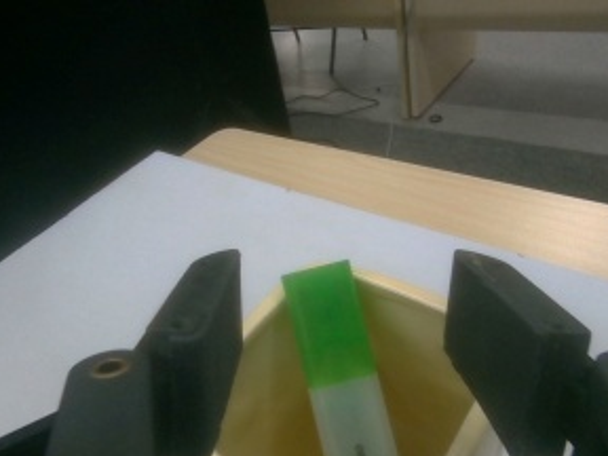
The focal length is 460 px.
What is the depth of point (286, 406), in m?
0.184
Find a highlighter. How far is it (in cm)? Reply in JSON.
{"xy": [321, 288], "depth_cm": 15.3}
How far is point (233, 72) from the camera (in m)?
1.259
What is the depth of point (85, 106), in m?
0.886
